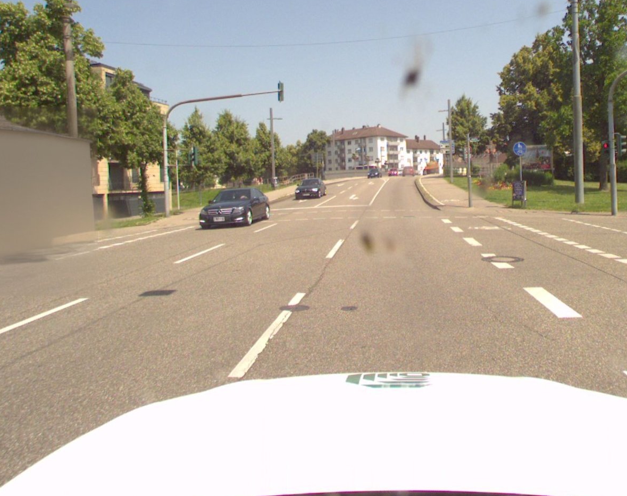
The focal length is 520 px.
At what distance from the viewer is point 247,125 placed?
47.9m

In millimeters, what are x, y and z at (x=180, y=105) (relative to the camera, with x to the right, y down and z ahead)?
(-6335, -6930, 25563)

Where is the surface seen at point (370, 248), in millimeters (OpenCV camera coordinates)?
(1357, -19, 11765)

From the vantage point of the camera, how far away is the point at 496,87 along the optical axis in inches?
2200

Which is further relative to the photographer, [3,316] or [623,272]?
[623,272]

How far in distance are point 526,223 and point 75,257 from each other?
525 inches

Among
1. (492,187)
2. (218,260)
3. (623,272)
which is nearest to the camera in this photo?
(623,272)

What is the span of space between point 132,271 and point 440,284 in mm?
6011

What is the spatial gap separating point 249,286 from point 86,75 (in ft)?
80.6

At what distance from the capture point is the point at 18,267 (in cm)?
1246

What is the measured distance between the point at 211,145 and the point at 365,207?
1807 centimetres

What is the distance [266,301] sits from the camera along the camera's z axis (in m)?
7.10

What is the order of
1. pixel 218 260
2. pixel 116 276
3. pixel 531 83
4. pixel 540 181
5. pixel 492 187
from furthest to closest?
pixel 531 83
pixel 540 181
pixel 492 187
pixel 218 260
pixel 116 276

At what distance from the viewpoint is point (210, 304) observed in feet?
23.3

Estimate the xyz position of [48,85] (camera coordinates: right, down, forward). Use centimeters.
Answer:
(-1212, -758, 2508)

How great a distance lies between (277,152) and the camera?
54.4 metres

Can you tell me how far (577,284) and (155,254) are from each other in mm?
9554

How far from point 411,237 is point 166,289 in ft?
23.9

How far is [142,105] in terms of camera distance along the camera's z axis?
33.9 m

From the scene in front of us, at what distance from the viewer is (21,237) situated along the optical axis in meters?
26.0

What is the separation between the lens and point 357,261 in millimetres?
10029

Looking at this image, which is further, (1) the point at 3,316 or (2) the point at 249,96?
(2) the point at 249,96

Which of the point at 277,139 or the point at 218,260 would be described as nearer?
the point at 218,260
